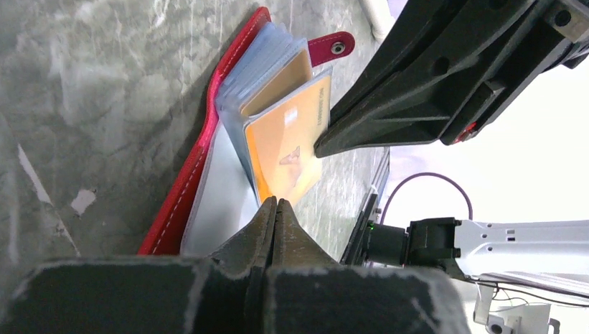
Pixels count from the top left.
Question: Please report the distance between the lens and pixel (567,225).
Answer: Approx. 0.361 m

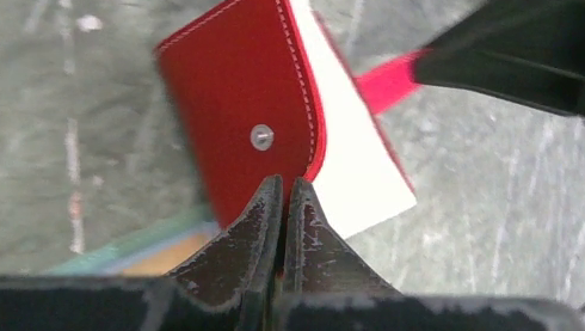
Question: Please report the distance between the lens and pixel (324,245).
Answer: Approx. 0.095 m

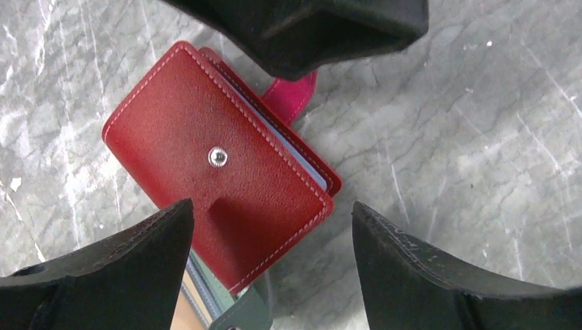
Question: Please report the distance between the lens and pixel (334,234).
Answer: Approx. 0.183 m

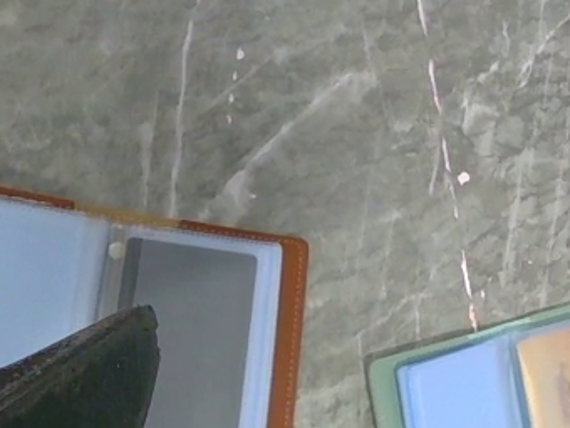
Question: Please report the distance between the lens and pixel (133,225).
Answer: Approx. 0.297 m

